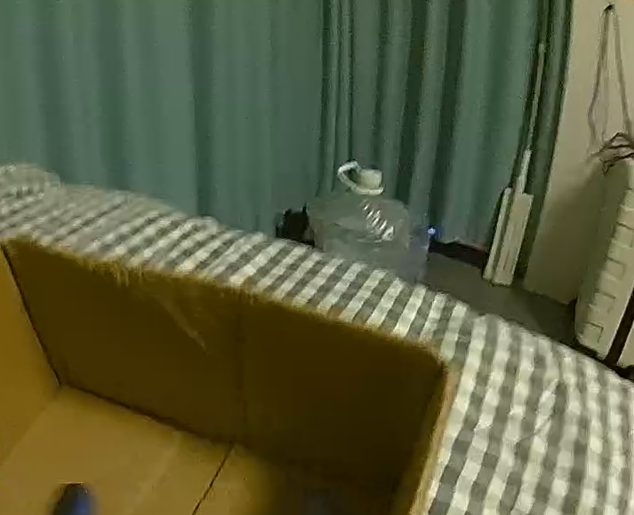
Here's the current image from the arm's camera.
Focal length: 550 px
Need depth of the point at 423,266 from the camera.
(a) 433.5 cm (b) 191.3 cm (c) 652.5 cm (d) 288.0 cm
b

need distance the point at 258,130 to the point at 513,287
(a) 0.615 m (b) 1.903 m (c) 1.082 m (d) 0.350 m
c

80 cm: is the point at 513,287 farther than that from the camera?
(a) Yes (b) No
a

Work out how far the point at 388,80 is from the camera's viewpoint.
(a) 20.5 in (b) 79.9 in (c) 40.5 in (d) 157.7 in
b

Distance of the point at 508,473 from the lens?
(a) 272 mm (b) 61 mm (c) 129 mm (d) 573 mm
a

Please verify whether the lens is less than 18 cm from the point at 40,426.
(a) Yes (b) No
b

